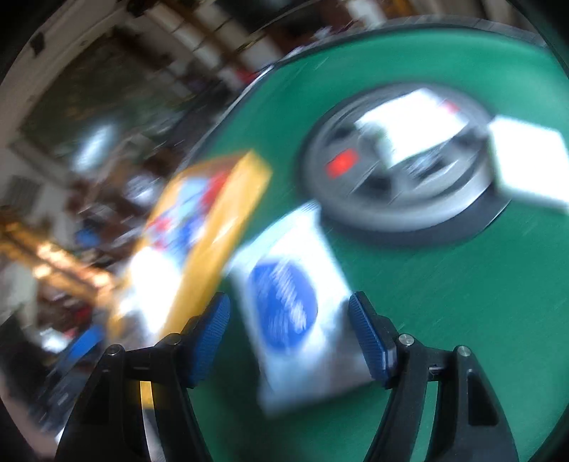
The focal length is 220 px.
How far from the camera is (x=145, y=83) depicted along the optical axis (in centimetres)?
206.5

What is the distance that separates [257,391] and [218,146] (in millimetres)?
407

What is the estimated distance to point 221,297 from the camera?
0.11m

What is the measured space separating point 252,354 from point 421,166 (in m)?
0.19

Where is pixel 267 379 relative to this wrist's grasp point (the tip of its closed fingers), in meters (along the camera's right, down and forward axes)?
(-0.014, 0.060, 0.001)

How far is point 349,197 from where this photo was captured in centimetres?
15.9

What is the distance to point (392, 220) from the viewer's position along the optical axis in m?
0.13

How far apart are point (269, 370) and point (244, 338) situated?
36 mm

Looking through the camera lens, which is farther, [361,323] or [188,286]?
[188,286]

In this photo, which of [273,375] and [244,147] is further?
[244,147]

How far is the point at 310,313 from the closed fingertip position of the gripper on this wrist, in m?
0.02

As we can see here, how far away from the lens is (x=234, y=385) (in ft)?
0.47

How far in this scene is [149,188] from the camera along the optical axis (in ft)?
2.53

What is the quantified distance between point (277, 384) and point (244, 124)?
1.321ft

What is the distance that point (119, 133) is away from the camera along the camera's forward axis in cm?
204.5

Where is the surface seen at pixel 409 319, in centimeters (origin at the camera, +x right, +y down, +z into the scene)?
(6.8, 4.3, 10.0)

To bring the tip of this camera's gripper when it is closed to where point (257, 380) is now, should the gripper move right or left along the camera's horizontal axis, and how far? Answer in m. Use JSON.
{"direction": "left", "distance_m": 0.021}

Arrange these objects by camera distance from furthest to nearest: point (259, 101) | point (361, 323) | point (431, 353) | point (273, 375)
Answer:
point (259, 101), point (273, 375), point (361, 323), point (431, 353)

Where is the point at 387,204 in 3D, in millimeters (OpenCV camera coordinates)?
(70, -25, 138)

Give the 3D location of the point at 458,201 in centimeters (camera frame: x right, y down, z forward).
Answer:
(11.0, -2.5, 10.6)

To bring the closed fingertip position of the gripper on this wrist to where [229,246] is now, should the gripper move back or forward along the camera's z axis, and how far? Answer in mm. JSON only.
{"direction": "forward", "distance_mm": 64}

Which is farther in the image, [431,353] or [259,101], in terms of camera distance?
[259,101]

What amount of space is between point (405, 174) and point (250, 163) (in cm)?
13.8

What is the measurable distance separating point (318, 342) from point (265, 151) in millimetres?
234

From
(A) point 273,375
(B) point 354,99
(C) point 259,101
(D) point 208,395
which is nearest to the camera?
(A) point 273,375

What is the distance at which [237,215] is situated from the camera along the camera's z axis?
19.6cm

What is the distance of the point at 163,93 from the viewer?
7.585 ft
